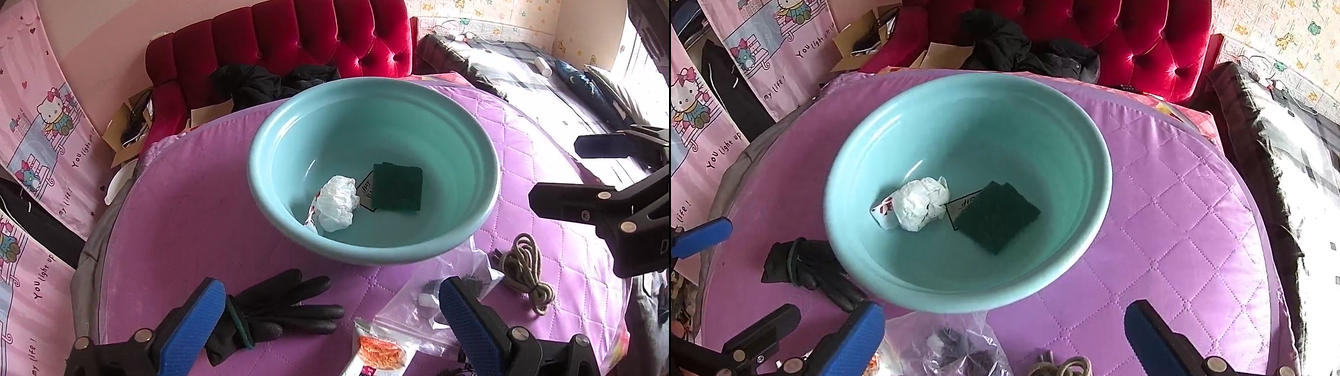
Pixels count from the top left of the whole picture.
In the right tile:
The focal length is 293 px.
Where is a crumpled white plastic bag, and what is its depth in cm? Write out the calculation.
Position in the image: (919, 203)
Opposite edges: (912, 180), (931, 222)
Span in pixels = sqrt((931 - 912)^2 + (222 - 180)^2) = 46 px
Physical span: about 4.9 cm
Depth = focal length * physical span / span in pixels = 293 * 4.9 / 46 = 31.2 cm
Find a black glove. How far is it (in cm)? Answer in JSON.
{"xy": [809, 265], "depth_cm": 27.6}
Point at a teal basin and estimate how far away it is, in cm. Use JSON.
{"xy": [1087, 154], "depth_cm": 26.4}
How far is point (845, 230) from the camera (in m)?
0.23
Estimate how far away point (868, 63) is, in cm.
88.7
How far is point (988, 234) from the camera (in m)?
0.31
